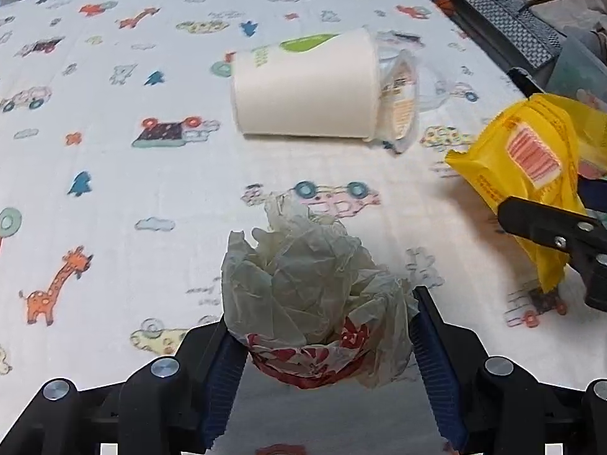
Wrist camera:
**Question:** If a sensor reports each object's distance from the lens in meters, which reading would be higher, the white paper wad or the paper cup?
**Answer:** the paper cup

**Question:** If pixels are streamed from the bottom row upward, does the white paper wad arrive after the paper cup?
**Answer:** no

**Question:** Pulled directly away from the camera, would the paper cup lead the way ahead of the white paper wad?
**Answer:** yes

